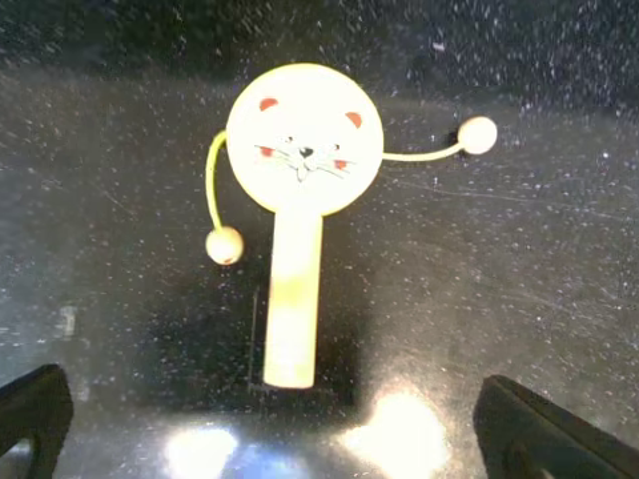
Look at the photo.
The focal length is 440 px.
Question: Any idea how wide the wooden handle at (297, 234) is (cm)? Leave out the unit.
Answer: 1.5

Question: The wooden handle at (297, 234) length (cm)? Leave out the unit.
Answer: 5.5

